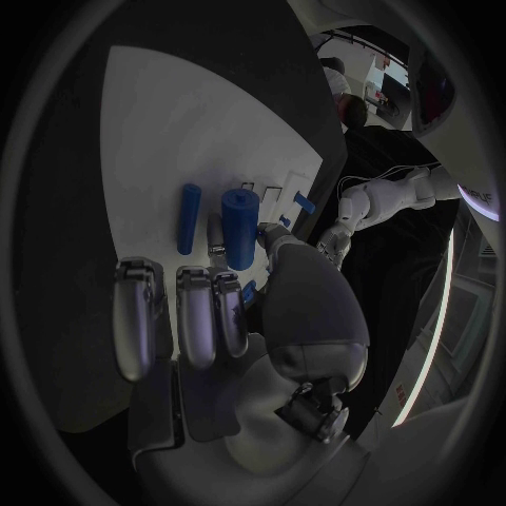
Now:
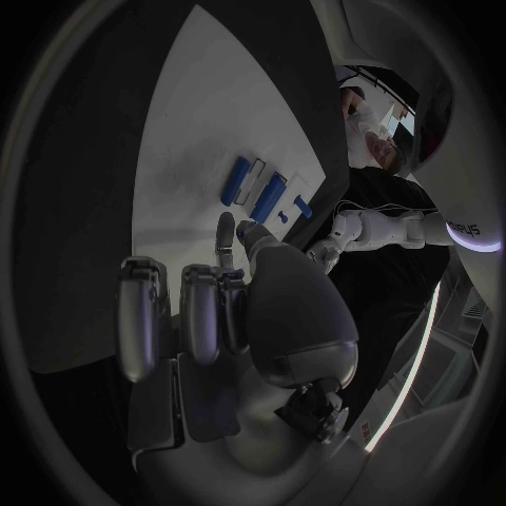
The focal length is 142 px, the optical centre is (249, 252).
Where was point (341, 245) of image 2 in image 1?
[350, 227]
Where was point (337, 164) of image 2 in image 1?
[332, 143]
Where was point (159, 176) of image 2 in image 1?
[139, 248]
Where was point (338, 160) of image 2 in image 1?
[332, 137]
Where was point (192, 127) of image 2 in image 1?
[156, 183]
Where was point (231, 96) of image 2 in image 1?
[191, 124]
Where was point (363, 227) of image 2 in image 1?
[370, 201]
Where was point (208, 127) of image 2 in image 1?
[174, 173]
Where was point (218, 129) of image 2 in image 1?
[187, 169]
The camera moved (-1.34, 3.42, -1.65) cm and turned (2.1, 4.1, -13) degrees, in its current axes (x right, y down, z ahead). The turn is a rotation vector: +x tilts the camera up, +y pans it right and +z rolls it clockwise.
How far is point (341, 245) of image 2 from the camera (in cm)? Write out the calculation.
Same point in image 1: (350, 227)
Lens distortion: too large to triangulate
Depth ~ 38.1 cm
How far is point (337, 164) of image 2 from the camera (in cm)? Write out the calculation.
Same point in image 1: (332, 143)
Lens distortion: too large to triangulate
Depth ~ 34.0 cm
